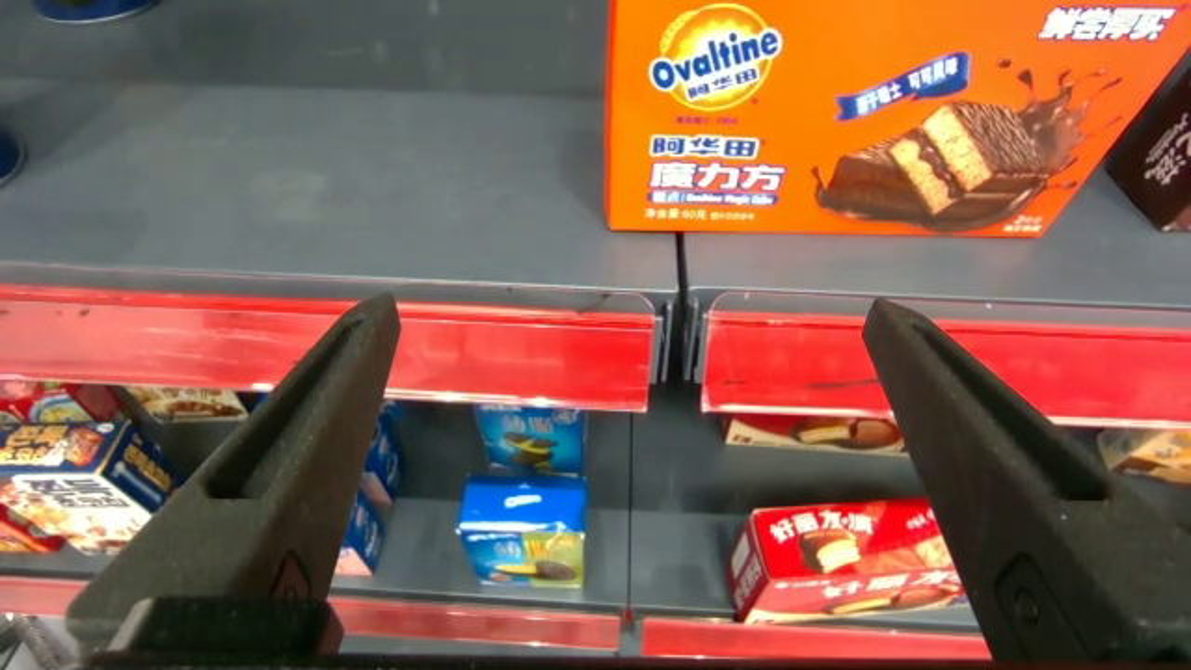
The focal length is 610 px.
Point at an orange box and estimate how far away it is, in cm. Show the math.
Location: (869, 118)
Opposite edges: (607, 118), (1130, 118)
Apparent span = 1130 - 607 = 523 px
Real span: about 17.8 cm
Depth = focal length * real span / apparent span = 610 * 17.8 / 523 = 20.8 cm
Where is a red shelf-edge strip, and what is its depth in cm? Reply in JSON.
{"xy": [683, 639], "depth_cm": 55.1}
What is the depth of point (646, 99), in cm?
20.8
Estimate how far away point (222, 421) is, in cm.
65.1
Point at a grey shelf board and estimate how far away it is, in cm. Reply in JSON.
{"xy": [242, 188], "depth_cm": 27.2}
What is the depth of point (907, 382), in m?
0.109
